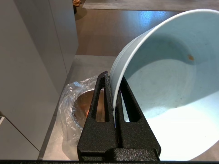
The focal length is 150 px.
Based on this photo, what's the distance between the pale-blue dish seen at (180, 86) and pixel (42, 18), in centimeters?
Estimated: 56.8 centimeters.
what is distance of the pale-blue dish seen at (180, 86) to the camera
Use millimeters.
I'd say 226 millimeters.
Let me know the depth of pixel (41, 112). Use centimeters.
The camera is 63.1 centimeters from pixel (41, 112).
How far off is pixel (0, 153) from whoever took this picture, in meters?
Roughly 0.389 meters from the viewpoint.
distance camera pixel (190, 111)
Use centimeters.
About 22.0 centimeters from the camera.
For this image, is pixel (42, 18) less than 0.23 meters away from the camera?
no
